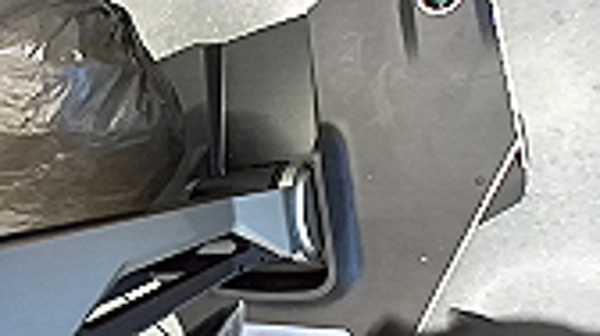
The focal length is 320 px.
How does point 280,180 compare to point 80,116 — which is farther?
point 280,180

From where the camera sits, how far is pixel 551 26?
1.851ft

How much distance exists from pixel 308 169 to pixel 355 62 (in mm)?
159

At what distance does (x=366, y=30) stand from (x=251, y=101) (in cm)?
21.1

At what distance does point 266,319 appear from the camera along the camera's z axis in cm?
43.7

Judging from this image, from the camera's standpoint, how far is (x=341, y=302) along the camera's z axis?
397 millimetres

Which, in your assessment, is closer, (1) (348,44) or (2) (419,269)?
(2) (419,269)

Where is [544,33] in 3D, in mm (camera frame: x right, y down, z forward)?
(433, -237, 569)

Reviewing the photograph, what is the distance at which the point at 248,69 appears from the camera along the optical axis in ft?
1.799

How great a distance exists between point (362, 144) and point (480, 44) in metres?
0.174

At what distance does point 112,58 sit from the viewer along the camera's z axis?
289 millimetres

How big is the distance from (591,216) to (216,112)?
0.670 metres

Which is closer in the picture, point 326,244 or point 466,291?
point 326,244

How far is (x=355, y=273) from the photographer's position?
394 mm

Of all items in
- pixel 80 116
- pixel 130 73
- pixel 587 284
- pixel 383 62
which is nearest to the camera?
pixel 80 116

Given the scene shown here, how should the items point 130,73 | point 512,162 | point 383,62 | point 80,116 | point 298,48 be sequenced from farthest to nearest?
point 298,48, point 383,62, point 512,162, point 130,73, point 80,116

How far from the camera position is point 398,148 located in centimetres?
39.4

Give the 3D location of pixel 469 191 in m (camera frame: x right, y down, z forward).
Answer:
(0.190, 0.026, 0.360)

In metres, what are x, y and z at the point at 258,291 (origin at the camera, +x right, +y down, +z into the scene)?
(-0.053, 0.162, 0.422)

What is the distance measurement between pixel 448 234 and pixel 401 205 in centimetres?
5.9

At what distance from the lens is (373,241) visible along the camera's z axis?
392mm

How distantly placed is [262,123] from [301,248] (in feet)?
0.759

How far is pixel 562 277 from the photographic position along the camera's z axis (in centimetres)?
57.9
